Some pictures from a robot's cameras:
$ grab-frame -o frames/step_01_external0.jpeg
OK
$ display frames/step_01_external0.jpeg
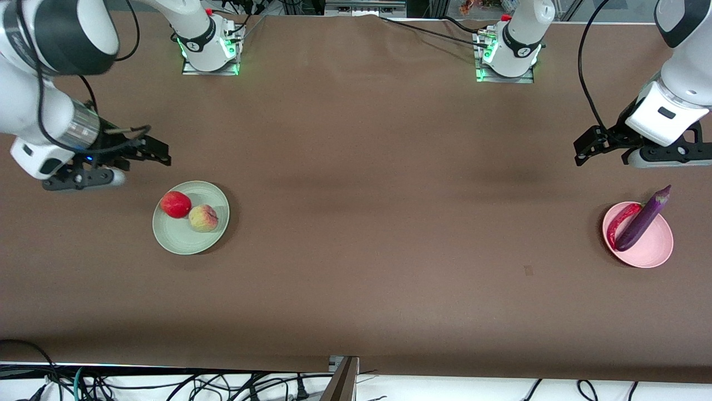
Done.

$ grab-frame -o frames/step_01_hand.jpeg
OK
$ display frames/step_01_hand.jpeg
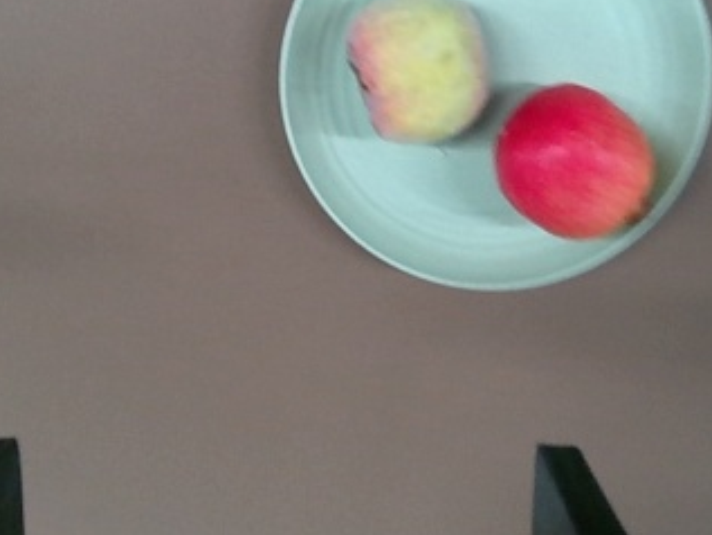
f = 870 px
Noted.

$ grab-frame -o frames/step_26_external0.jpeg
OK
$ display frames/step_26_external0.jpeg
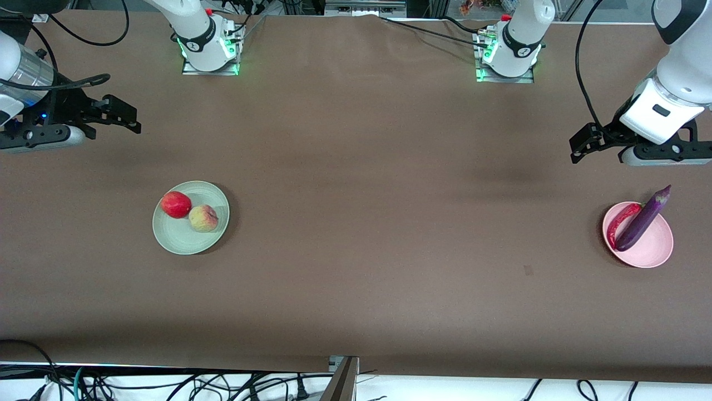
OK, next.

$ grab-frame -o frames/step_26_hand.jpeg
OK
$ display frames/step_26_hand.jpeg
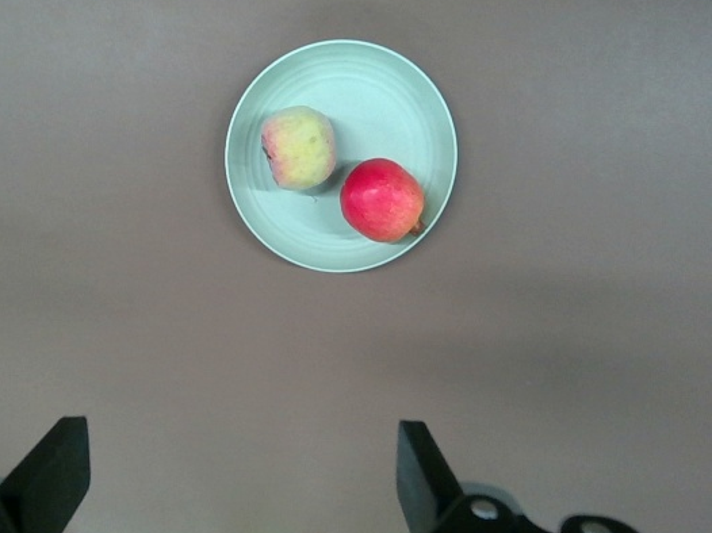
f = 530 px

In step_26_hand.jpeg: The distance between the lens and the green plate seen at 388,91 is 514 millimetres.
